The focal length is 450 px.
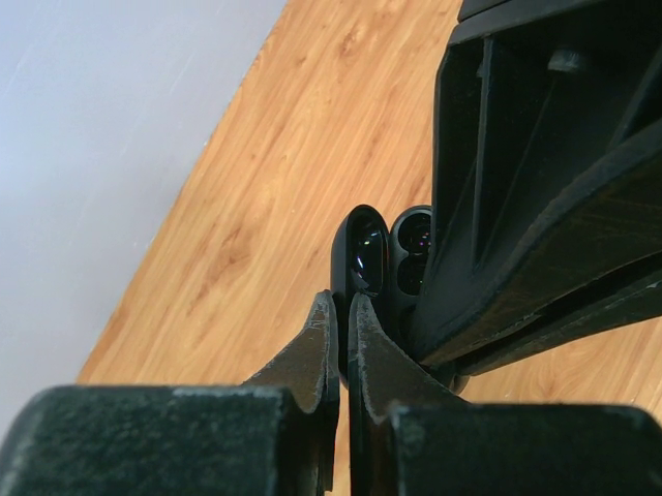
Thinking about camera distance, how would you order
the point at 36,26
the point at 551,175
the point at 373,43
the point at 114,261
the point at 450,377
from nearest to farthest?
1. the point at 551,175
2. the point at 450,377
3. the point at 36,26
4. the point at 373,43
5. the point at 114,261

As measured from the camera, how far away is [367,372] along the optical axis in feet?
0.28

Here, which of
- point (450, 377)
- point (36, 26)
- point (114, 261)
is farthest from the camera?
point (114, 261)

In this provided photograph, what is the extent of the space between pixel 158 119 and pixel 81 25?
5.21 inches

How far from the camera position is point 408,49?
1.753ft

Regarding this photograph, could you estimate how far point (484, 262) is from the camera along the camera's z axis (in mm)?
96

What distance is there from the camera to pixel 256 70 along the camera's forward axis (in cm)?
65.5

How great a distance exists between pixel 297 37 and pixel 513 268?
0.64m

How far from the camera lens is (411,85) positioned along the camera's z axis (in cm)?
51.6

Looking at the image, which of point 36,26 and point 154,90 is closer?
point 36,26

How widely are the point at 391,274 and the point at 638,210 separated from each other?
0.09m

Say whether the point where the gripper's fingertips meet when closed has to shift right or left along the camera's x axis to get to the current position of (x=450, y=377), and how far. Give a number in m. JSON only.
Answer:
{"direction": "right", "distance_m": 0.029}

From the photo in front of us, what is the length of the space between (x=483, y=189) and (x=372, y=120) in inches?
17.97

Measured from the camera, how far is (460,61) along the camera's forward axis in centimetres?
10.0

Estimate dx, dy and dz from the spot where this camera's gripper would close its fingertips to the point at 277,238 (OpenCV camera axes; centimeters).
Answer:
(-6.8, -3.1, 39.0)

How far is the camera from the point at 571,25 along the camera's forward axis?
66mm

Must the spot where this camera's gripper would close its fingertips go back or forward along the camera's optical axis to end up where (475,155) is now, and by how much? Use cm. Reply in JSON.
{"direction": "back", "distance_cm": 4.1}

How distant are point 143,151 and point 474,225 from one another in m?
0.58

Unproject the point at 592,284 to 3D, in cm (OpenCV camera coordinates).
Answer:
(4.8, 0.7, 8.0)

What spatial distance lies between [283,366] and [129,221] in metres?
0.59

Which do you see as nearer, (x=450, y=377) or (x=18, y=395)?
(x=450, y=377)

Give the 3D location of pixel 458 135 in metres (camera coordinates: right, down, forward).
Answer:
(0.031, -0.027, 0.107)

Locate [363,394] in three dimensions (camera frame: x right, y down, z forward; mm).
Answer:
(5, 24, 73)

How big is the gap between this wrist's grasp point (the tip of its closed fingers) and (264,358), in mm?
371

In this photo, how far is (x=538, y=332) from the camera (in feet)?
0.31

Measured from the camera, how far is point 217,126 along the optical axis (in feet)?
2.15

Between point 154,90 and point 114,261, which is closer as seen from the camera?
point 154,90
